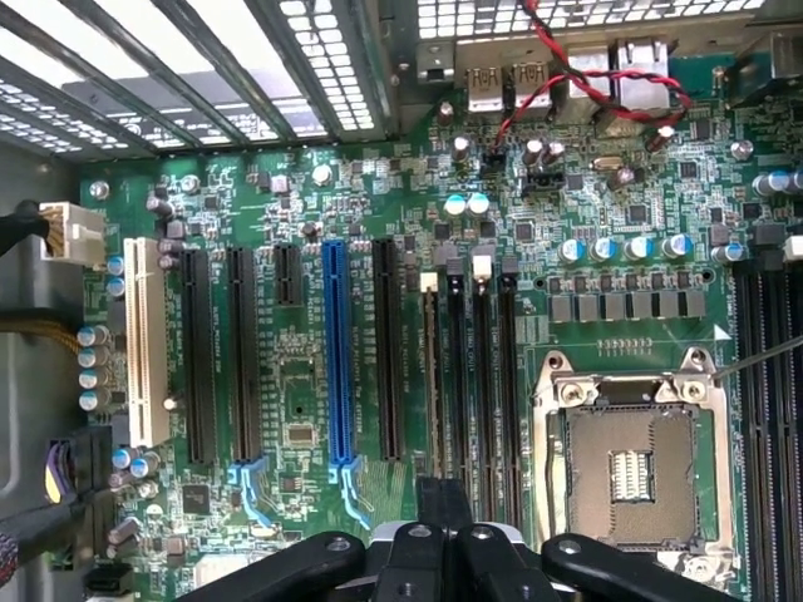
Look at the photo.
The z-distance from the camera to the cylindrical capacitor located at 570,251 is 19.4 cm.
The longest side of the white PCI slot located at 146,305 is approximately 8.5 cm.
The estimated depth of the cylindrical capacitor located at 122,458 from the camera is 20.7 cm.
